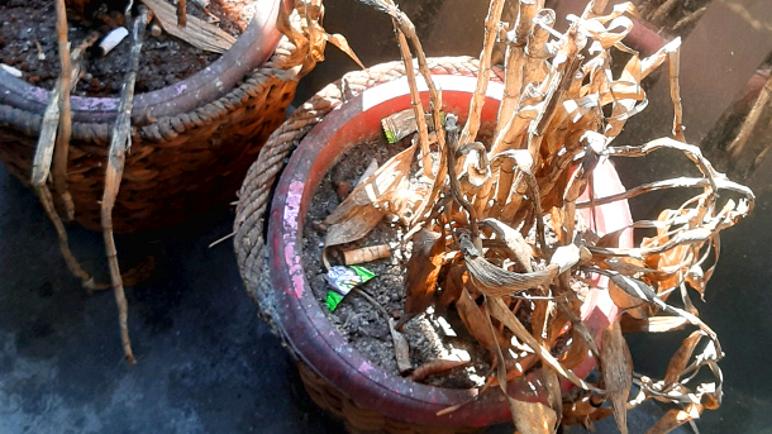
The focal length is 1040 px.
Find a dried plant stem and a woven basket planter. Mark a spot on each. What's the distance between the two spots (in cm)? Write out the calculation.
Dried plant stem: at (117, 179), depth ~ 64.2 cm
Woven basket planter: at (303, 311), depth ~ 69.1 cm
Offset across the image ~ 13.8 cm
Depth offset = 69.1 - 64.2 = 4.9 cm
Straight-line distance = sqrt(offset across the image**2 + depth offset**2) = sqrt(13.8**2 + 4.9**2) = 14.6 cm
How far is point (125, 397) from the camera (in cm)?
85.5
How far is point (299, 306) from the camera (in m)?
0.69
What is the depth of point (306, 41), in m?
0.78
